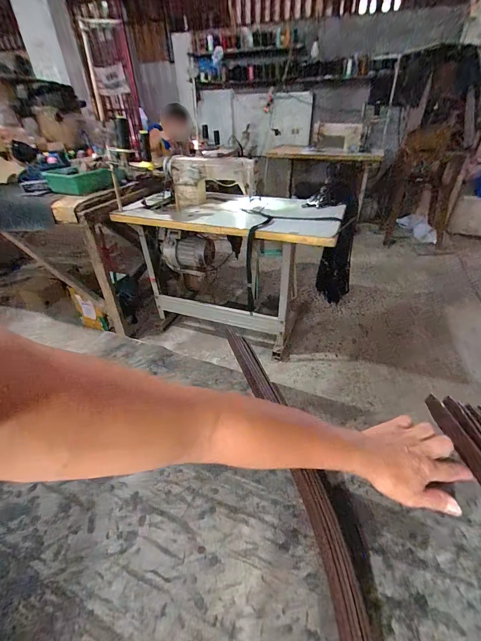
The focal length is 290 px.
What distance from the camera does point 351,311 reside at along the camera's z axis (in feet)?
6.502

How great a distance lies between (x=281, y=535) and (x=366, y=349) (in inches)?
60.33

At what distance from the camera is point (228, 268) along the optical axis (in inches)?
96.88

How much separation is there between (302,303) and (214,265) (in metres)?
0.862

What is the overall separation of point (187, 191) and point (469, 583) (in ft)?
5.349

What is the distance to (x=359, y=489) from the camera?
390 millimetres

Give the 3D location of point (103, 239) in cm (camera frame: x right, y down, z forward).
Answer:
(-88.5, -52.6, 189.7)

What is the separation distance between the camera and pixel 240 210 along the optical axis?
1.424 metres

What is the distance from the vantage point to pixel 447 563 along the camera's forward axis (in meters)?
0.330

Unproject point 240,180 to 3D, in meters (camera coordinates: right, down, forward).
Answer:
(-0.001, -0.704, 1.482)

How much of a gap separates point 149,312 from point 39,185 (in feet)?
2.978

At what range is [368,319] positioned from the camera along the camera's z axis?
1.928m

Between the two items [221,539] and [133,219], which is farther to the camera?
[133,219]

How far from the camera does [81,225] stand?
1287mm

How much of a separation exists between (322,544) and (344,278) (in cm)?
160.1

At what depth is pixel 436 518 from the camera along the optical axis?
1.189 ft

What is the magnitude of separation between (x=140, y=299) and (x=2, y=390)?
6.197 ft

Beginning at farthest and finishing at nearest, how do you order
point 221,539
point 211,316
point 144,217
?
point 211,316
point 144,217
point 221,539

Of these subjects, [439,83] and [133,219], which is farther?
[439,83]

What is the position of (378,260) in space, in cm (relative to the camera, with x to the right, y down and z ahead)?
(124.4, -54.3, 265.9)

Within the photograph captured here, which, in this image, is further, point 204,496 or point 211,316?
point 211,316

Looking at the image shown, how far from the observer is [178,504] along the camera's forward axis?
377 millimetres

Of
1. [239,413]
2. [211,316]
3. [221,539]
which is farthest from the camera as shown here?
[211,316]
